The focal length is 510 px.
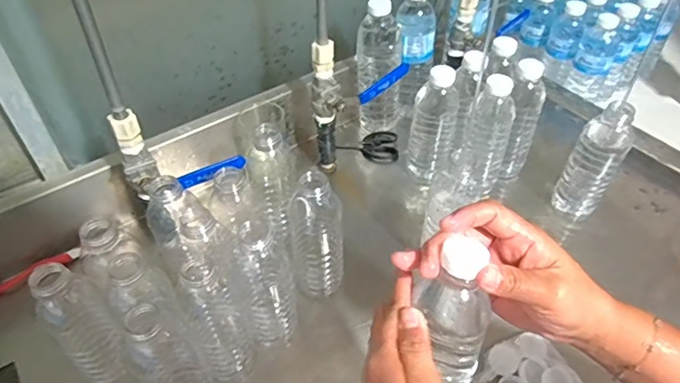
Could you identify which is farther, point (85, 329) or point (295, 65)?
point (295, 65)

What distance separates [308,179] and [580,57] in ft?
1.90

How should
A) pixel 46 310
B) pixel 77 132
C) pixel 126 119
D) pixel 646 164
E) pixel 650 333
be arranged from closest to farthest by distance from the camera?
pixel 650 333 → pixel 46 310 → pixel 126 119 → pixel 77 132 → pixel 646 164

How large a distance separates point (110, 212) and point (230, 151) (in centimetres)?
17.8

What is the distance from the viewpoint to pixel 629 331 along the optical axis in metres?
0.35

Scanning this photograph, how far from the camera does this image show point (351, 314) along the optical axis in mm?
600

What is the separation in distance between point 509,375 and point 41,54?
64.5cm

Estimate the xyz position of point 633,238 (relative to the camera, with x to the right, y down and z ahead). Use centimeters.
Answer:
(38.1, 6.1, 66.6)

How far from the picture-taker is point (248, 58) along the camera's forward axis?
0.76 meters

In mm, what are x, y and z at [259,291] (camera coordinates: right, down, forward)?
(-88, 108, 558)

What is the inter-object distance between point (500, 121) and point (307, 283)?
0.32 metres

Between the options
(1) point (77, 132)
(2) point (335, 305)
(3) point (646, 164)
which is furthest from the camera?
(3) point (646, 164)

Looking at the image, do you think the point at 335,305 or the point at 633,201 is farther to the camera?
the point at 633,201

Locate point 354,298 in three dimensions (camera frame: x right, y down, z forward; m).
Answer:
(0.018, 0.128, 0.614)

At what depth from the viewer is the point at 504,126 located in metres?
0.67

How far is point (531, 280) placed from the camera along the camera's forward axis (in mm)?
336

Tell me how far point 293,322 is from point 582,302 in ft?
1.06

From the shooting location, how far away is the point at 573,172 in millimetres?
651

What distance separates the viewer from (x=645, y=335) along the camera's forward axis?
353mm

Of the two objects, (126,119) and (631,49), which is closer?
(126,119)

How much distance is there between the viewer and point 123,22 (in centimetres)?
63.6

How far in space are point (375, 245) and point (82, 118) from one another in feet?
1.39

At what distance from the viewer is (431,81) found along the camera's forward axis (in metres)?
0.64
